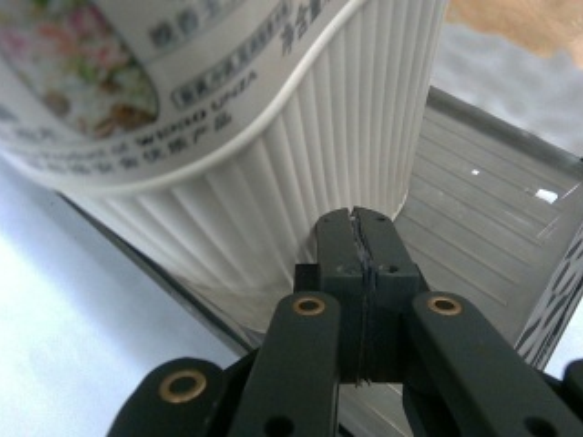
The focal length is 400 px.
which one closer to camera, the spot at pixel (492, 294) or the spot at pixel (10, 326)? the spot at pixel (492, 294)
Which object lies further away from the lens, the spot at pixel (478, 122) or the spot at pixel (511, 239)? the spot at pixel (478, 122)
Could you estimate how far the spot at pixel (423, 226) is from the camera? ~6.5 inches
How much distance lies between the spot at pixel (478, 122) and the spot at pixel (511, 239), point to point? ~2.4 inches
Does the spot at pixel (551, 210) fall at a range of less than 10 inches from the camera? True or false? true
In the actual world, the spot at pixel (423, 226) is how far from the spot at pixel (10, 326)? ~7.1 inches
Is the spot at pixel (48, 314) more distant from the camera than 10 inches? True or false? false
